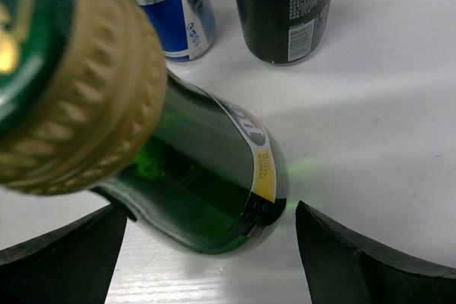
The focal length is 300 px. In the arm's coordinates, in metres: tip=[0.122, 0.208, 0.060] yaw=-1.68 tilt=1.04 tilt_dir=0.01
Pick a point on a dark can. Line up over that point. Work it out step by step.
Dark can: at (283, 25)
Where the gripper would land: (230, 213)
Error right in the image ~ 0.039 m
Error up in the image ~ 0.104 m
Image right, in the arm's axes = (cos(yaw), sin(yaw)) = (cos(-1.68), sin(-1.68)) = (-0.109, -0.994)
Image up, in the arm's axes = (-sin(yaw), cos(yaw)) = (0.994, -0.109)
Move = error right * image right + error up * image up = 0.039 * (-0.109, -0.994) + 0.104 * (0.994, -0.109) = (0.099, -0.050) m
New position = tip + move = (0.122, 0.208) + (0.099, -0.050) = (0.221, 0.158) m
Length of the move = sqrt(0.099**2 + (-0.050)**2) = 0.111 m
Lined up to begin with (within 0.02 m)? 0.111 >= 0.02, so no
